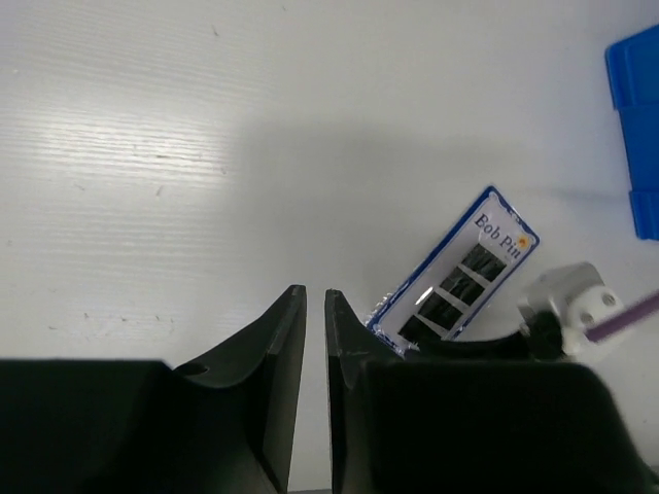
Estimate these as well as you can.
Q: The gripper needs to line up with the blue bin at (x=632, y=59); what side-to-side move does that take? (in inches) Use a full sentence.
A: The lateral shift required before the jaws line up with the blue bin at (x=632, y=59) is 9.9 in to the right.
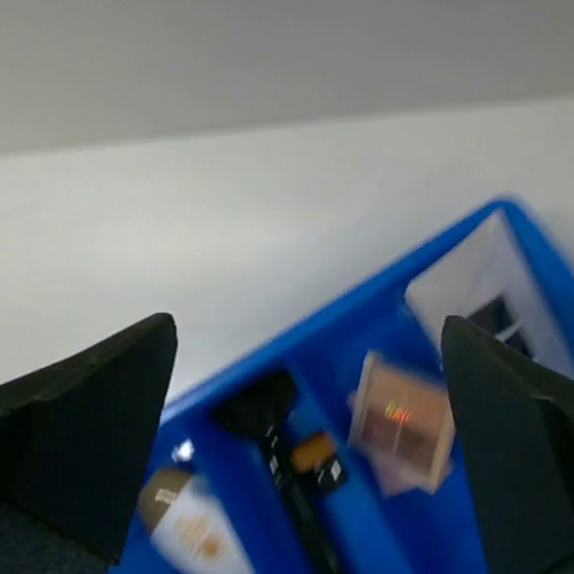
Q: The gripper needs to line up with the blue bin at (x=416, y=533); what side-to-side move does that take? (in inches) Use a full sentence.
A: The lateral shift required before the jaws line up with the blue bin at (x=416, y=533) is 2.6 in to the right.
